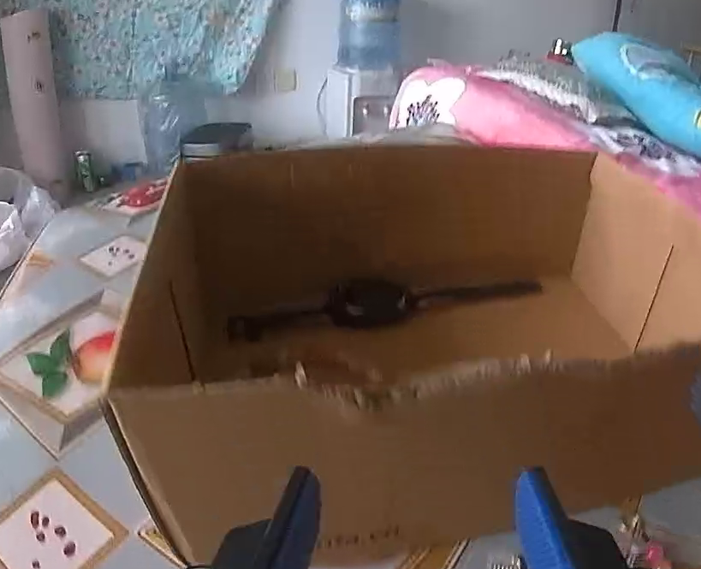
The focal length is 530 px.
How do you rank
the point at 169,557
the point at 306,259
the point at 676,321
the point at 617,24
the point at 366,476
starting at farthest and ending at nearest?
the point at 617,24
the point at 306,259
the point at 676,321
the point at 169,557
the point at 366,476

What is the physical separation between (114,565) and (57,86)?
2.172 m

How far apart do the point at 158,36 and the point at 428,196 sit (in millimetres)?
1968

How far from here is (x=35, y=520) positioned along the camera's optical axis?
22.2cm

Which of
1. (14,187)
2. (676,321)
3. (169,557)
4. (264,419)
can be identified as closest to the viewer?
(264,419)

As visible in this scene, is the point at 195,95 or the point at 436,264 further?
the point at 195,95

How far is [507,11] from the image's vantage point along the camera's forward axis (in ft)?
7.035

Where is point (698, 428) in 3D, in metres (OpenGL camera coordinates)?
(0.169, -0.066, -0.208)

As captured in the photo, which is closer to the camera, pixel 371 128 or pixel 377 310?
pixel 377 310

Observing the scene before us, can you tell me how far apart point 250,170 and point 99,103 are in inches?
78.19

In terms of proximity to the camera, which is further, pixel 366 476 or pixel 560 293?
pixel 560 293

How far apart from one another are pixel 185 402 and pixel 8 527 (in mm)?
179

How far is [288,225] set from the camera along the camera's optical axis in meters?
0.360

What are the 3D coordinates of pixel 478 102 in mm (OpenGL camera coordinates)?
(206, 310, -827)

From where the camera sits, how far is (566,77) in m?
0.822

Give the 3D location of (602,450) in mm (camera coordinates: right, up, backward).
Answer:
(108, -70, -199)

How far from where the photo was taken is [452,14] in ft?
6.911

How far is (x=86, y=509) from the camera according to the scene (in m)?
0.231

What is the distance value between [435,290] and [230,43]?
196.5 cm

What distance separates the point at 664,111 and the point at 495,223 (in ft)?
1.921

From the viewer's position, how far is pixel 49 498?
235 mm

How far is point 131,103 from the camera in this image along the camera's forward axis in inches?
77.47

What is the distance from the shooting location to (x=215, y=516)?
0.177 metres
